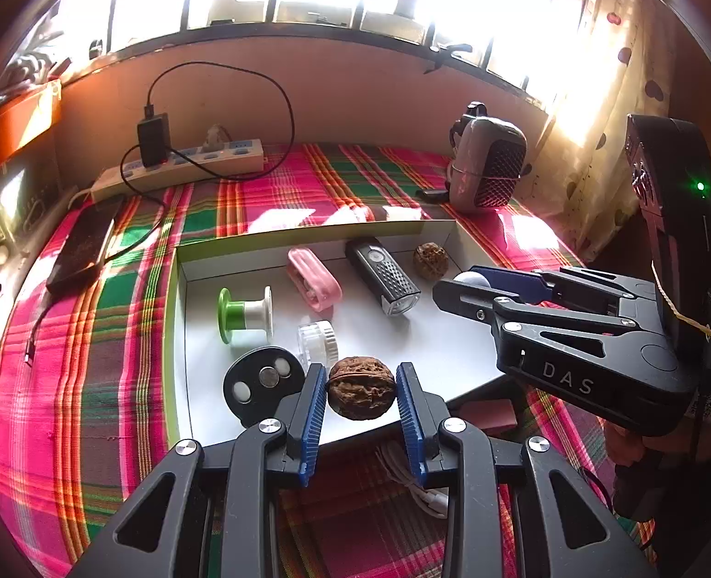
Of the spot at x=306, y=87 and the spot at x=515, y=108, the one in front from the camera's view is the spot at x=306, y=87.
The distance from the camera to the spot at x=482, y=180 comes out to 30 centimeters.
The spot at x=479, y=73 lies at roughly 41 centimeters from the camera.
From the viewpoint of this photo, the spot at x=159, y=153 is 28 centimeters away.
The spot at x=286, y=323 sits 18 centimeters from the camera.
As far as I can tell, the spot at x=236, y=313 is 15 centimeters from the camera.
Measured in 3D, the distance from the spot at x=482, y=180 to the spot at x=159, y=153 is 41 centimeters.
